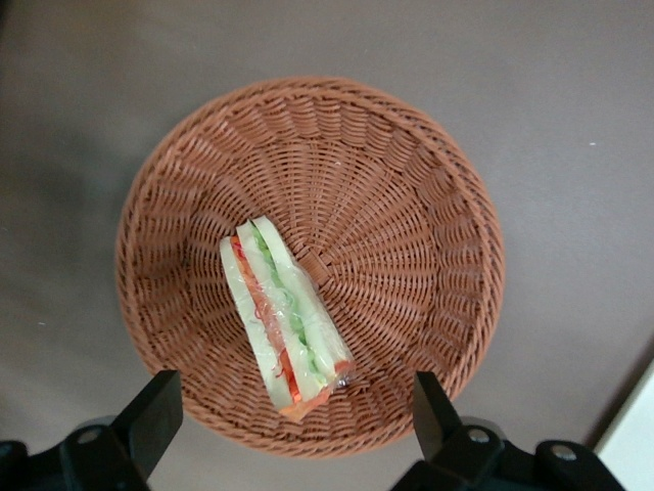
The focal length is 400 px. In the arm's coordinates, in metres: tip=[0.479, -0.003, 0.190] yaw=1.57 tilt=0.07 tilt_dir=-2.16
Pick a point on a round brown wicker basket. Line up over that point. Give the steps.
Round brown wicker basket: pixel (373, 196)
Going straight down, the gripper lands at: (320, 308)
Gap right in the image ≈ 0.040 m
Gap up in the image ≈ 0.074 m
Image right, in the arm's axes = (cos(yaw), sin(yaw)) = (cos(1.57), sin(1.57)) = (0.001, 1.000)
Image up, in the arm's axes = (-sin(yaw), cos(yaw)) = (-1.000, 0.001)
Move = gap right × image right + gap up × image up = 0.040 × (0.001, 1.000) + 0.074 × (-1.000, 0.001) = (-0.074, 0.040) m
New position = tip + move = (0.479, -0.003) + (-0.074, 0.040) = (0.405, 0.037) m
Length of the move = √((-0.074)² + 0.040²) = 0.084 m
Lined up before the move (within 0.02 m)? 0.084 ≥ 0.02, so no
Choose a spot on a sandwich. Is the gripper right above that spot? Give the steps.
Sandwich: pixel (302, 357)
Going straight down, the gripper lands at: (320, 308)
Gap right in the image ≈ -0.008 m
Gap up in the image ≈ -0.022 m
Image right, in the arm's axes = (cos(yaw), sin(yaw)) = (cos(1.57), sin(1.57)) = (0.001, 1.000)
Image up, in the arm's axes = (-sin(yaw), cos(yaw)) = (-1.000, 0.001)
Move = gap right × image right + gap up × image up = -0.008 × (0.001, 1.000) + (-0.022) × (-1.000, 0.001) = (0.022, -0.008) m
New position = tip + move = (0.479, -0.003) + (0.022, -0.008) = (0.501, -0.011) m
Length of the move = √(0.022² + (-0.008)²) = 0.023 m
Lined up (within 0.02 m)? 0.023 ≥ 0.02, so no
